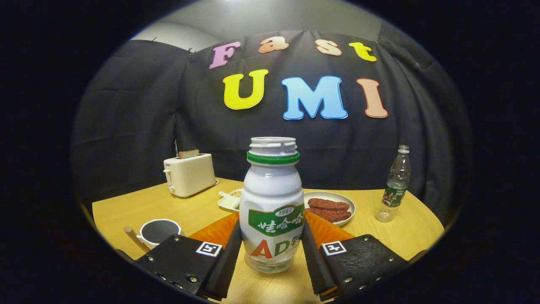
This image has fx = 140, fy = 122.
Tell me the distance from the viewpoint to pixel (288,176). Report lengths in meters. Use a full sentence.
In camera coordinates, pixel (288,176) has a depth of 0.096 meters.

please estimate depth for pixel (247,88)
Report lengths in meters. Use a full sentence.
The depth of pixel (247,88) is 0.738 meters.

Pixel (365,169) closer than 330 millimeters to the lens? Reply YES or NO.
NO

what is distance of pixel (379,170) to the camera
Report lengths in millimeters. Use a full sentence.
The camera sees pixel (379,170) at a depth of 590 millimeters.

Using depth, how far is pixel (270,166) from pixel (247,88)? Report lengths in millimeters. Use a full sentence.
The distance of pixel (270,166) from pixel (247,88) is about 826 millimeters.

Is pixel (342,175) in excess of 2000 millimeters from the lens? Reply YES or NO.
NO

